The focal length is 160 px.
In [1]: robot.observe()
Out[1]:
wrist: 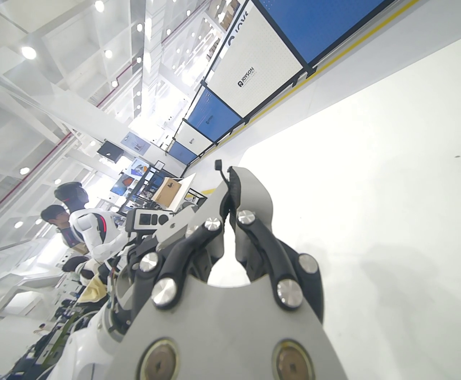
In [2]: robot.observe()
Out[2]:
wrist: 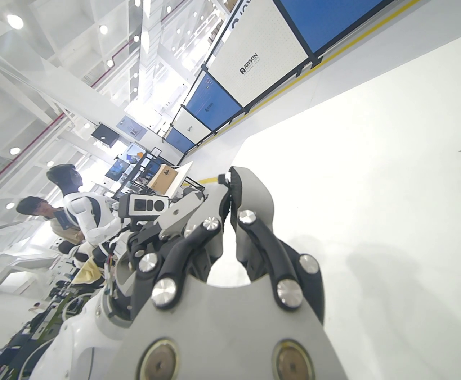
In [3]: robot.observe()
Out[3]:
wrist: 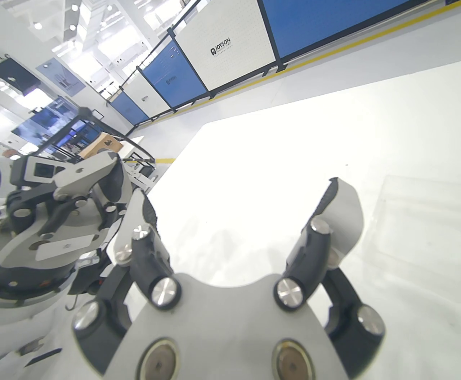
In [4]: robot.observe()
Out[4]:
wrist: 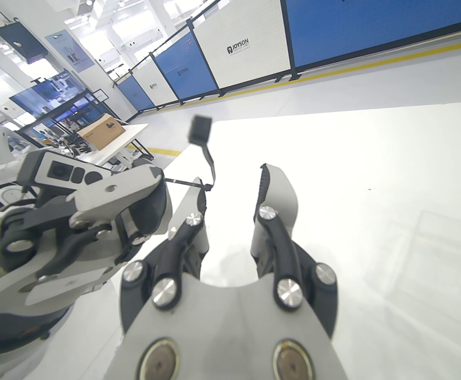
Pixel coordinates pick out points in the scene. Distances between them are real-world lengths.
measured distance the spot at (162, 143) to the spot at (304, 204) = 108 inches
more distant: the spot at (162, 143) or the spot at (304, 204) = the spot at (162, 143)
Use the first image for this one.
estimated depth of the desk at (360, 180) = 10 inches
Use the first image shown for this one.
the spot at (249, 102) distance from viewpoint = 106 inches
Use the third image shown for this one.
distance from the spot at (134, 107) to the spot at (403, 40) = 191 inches
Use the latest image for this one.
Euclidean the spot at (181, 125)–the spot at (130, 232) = 118 inches
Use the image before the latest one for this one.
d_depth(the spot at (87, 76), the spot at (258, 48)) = 71 inches
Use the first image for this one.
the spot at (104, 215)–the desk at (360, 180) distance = 60 inches
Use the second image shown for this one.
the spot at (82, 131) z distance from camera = 157 inches
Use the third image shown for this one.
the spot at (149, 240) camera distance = 3 inches
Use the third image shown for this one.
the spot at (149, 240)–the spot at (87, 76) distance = 232 inches
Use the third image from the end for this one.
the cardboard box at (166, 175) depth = 69 inches
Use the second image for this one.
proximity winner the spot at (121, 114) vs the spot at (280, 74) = the spot at (280, 74)
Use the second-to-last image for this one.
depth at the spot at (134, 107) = 156 inches
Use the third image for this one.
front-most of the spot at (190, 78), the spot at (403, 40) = the spot at (403, 40)
